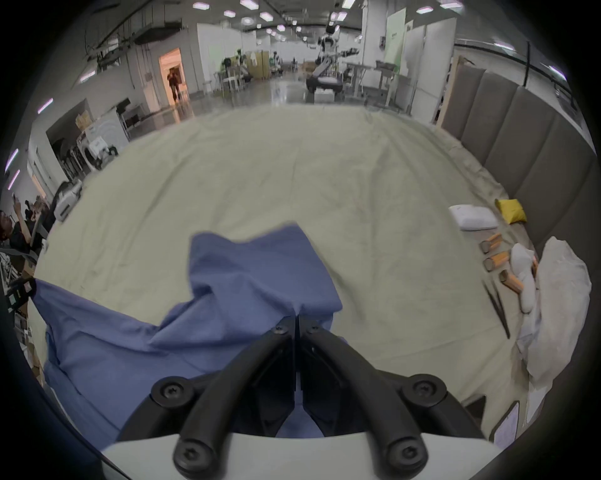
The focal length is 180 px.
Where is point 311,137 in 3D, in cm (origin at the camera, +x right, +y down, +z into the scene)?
(2.4, -22.7, 34.9)

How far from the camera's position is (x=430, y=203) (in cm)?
23.1

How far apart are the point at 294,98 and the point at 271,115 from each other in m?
3.050

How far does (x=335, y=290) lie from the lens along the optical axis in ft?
0.475

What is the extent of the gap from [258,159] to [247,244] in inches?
7.37

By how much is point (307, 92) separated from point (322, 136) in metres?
3.621

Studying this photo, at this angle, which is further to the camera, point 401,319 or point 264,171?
point 264,171

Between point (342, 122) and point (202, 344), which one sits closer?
point (202, 344)

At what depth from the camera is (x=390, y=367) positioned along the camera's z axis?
121 mm

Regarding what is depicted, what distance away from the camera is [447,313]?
142mm

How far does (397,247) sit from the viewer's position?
19.0 cm

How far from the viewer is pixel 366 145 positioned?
1.091 feet

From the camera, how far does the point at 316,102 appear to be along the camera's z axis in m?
2.313

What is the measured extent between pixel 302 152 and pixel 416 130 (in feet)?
1.457

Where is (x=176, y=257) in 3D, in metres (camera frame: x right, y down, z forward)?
(-0.153, 0.021, 0.184)

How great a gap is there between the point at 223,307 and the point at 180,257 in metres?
0.103

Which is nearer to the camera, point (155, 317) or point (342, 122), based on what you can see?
point (155, 317)

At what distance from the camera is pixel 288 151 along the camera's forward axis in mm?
310

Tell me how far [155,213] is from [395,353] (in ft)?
1.225

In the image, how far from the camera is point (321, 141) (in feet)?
1.103

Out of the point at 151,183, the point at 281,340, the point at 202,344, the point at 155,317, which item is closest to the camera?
the point at 281,340

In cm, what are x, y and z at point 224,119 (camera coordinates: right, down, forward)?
(-25.3, -40.2, 47.0)

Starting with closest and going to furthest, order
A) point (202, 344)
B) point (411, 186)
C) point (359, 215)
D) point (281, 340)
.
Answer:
point (281, 340), point (202, 344), point (359, 215), point (411, 186)
